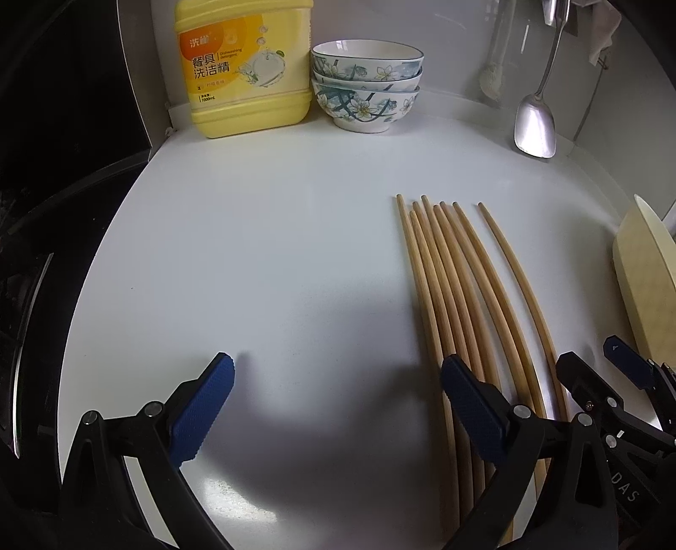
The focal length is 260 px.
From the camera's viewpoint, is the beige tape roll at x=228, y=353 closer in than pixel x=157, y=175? no beige tape roll in view
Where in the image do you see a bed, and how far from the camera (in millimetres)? not in this picture
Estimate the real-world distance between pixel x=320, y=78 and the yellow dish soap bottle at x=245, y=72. 76mm
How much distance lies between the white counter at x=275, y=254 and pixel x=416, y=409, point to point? 119mm
